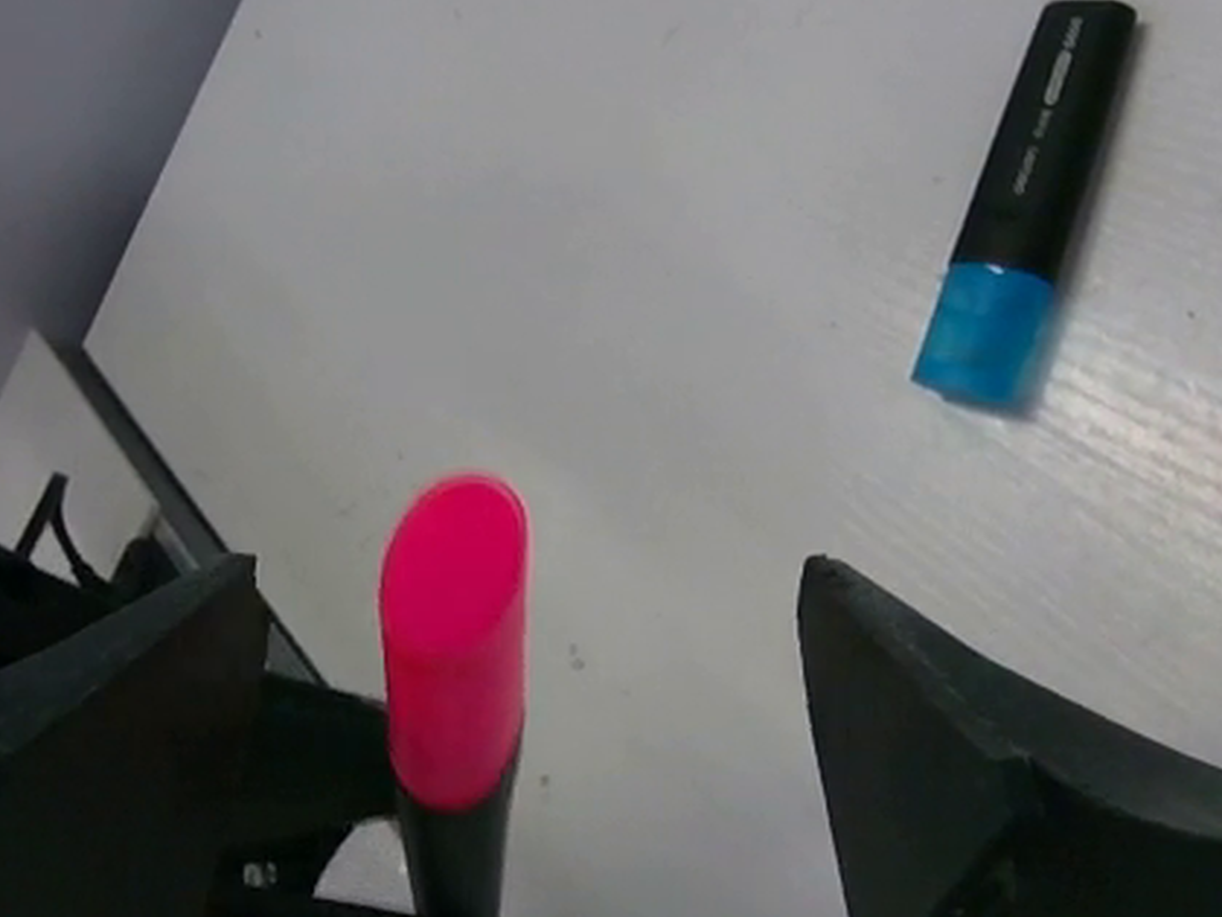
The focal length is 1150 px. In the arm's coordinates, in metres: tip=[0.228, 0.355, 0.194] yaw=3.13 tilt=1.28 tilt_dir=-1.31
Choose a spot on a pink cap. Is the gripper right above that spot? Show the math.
Pink cap: at (455, 624)
Where the gripper would land: (1021, 685)
Gap right in the picture: about 0.011 m, ignoring height (the point only appears left of the landing spot because of the viewpoint)
Gap up in the picture: about -0.009 m, ignoring height (the point only appears above the landing spot because of the viewpoint)
Picture right, in the arm's axes = (cos(yaw), sin(yaw)) = (cos(3.13), sin(3.13)) = (-1.000, 0.012)
Picture up, in the arm's axes = (-sin(yaw), cos(yaw)) = (-0.012, -1.000)
Move = gap right * picture right + gap up * picture up = 0.011 * (-1.000, 0.012) + (-0.009) * (-0.012, -1.000) = (-0.011, 0.009) m
Target = tip + move = (0.228, 0.355) + (-0.011, 0.009) = (0.217, 0.364) m
Distance to move = sqrt((-0.011)^2 + 0.009^2) = 0.014 m
Lined up (within 0.02 m)? 0.014 < 0.02, so yes
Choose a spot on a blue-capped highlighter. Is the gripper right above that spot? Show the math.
Blue-capped highlighter: at (1025, 202)
Where the gripper would land: (1021, 685)
Gap right in the picture: about 0.021 m
Gap up in the picture: about 0.115 m
Picture right, in the arm's axes = (cos(yaw), sin(yaw)) = (cos(3.13), sin(3.13)) = (-1.000, 0.012)
Picture up, in the arm's axes = (-sin(yaw), cos(yaw)) = (-0.012, -1.000)
Move = gap right * picture right + gap up * picture up = 0.021 * (-1.000, 0.012) + 0.115 * (-0.012, -1.000) = (-0.022, -0.115) m
Target = tip + move = (0.228, 0.355) + (-0.022, -0.115) = (0.206, 0.240) m
Distance to move = sqrt((-0.022)^2 + (-0.115)^2) = 0.117 m
Lined up (within 0.02 m)? 0.117 >= 0.02, so no
